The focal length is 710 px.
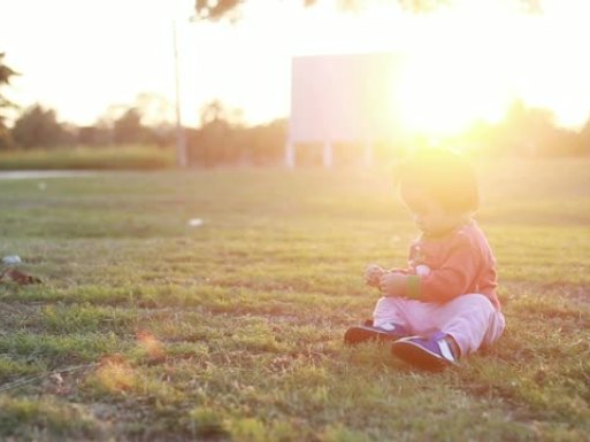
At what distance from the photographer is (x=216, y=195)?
52.6ft

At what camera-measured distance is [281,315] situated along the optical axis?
4.03 m

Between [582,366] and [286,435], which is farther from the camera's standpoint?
[582,366]

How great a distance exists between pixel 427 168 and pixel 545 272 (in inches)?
108

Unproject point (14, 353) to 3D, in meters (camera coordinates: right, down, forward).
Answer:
(-1.22, 0.57, 3.10)

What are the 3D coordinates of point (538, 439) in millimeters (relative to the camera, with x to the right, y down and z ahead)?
(749, 672, 2197)

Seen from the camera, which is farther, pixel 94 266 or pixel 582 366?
pixel 94 266

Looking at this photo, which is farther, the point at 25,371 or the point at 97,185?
the point at 97,185

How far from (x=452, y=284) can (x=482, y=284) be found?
0.21 m

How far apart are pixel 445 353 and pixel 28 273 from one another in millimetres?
3322

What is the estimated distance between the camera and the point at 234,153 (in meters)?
31.7

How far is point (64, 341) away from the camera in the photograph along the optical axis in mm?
3206

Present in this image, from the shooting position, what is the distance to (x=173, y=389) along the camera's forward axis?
257cm

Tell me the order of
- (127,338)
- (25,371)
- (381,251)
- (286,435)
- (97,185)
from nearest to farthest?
(286,435) → (25,371) → (127,338) → (381,251) → (97,185)

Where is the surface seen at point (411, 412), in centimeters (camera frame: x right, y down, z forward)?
(39, 64, 239)

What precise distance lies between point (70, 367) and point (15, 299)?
5.14 ft

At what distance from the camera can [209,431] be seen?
7.36 ft

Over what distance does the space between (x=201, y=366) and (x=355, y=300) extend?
1.70m

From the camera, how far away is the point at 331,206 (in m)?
14.0

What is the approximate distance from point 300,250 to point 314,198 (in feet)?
30.1

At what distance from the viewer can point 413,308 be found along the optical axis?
3.29 metres

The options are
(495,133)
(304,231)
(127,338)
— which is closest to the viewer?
(127,338)

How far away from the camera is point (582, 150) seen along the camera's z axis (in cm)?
3089
